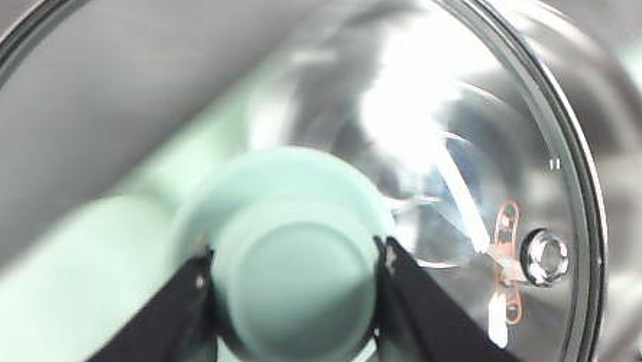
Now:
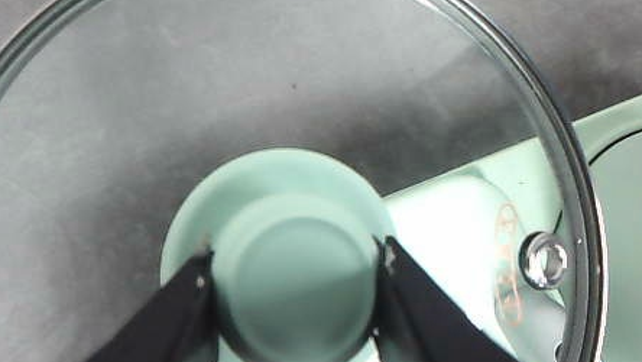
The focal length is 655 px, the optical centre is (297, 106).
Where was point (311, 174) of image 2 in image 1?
moved
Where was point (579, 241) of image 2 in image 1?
moved
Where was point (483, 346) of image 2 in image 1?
on the gripper
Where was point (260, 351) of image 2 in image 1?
moved
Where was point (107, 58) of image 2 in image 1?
out of view
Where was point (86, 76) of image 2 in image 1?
out of view
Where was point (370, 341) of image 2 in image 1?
moved
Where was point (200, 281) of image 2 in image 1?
on the gripper
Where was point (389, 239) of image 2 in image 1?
on the gripper
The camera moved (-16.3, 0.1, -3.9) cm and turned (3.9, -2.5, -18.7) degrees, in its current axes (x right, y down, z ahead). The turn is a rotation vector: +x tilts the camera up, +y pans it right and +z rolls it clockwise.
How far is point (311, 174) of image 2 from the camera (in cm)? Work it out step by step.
In image 1: it moved, so can't triangulate
Depth by eye ≈ 12.2 cm
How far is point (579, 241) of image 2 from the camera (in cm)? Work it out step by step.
In image 1: it moved, so can't triangulate
Depth by eye ≈ 15.3 cm
